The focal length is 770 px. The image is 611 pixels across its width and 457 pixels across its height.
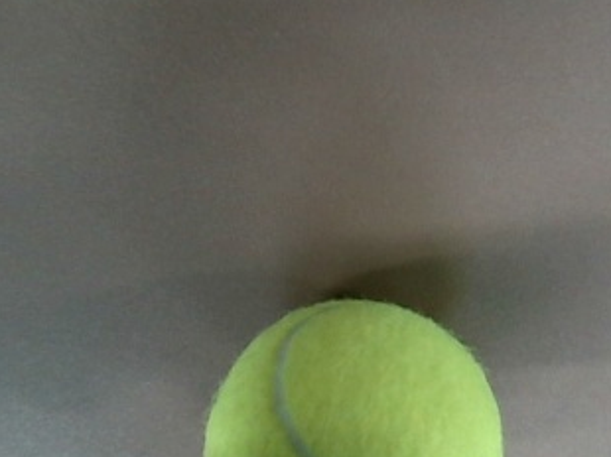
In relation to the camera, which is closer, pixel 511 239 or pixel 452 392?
pixel 452 392

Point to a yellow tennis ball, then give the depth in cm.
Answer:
(353, 452), 13.3 cm

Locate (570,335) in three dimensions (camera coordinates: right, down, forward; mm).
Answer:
(66, 27, 183)

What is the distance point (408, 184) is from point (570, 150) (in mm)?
35

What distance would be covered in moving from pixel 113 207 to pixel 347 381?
0.069 meters

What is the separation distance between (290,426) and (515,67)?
8.1 centimetres

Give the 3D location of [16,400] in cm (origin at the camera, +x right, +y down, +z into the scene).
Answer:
(-7.6, 4.6, 21.2)

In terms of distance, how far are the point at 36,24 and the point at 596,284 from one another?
0.431 feet

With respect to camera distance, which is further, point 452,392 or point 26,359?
point 26,359

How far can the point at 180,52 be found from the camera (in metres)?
0.153

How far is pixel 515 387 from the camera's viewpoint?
0.194 metres

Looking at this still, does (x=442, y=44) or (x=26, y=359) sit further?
(x=26, y=359)

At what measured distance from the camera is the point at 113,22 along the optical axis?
151 millimetres

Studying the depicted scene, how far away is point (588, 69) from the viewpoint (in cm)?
14.5

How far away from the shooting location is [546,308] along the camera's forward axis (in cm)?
17.9

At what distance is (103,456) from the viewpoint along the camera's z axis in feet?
0.728

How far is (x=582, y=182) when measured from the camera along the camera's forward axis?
0.159 meters

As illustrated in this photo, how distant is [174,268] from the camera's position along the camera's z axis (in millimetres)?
182
